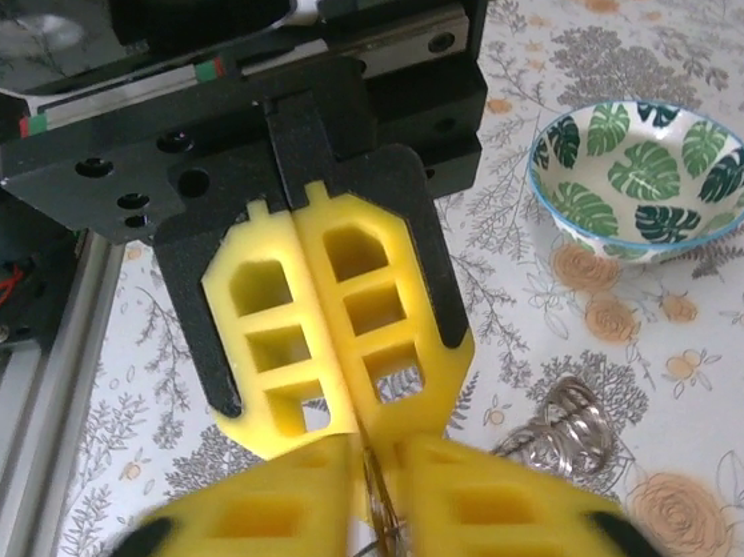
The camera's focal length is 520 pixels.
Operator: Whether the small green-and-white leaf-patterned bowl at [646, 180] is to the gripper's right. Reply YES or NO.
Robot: YES
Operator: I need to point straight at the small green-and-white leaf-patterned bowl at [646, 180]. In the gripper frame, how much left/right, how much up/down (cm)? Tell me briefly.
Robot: Move 18.3 cm to the right and 2.6 cm down.
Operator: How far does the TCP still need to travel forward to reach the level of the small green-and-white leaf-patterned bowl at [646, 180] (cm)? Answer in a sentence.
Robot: The small green-and-white leaf-patterned bowl at [646, 180] lies ahead of the gripper tips, along the gripper axis, by 26.4 cm.
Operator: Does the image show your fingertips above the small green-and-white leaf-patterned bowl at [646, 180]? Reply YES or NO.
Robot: NO.
